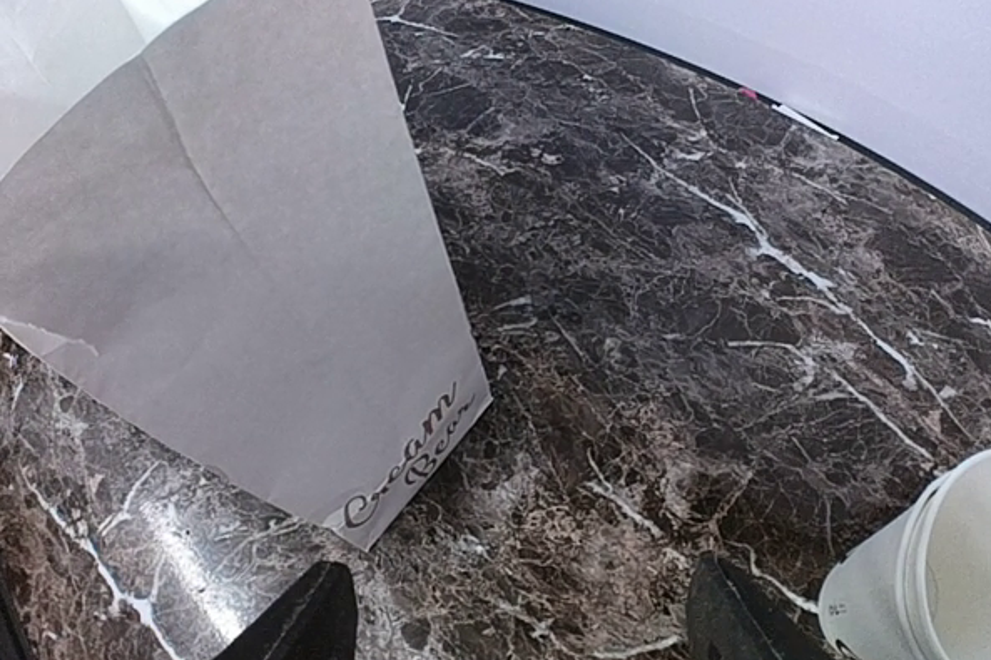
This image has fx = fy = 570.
### Before approaching the open white cup at [978, 568], how far must I move horizontally and vertically to be lined up? [mm]
150 to the right; 48 down

### The open white cup at [978, 568] is how far from the camera? [mm]
131

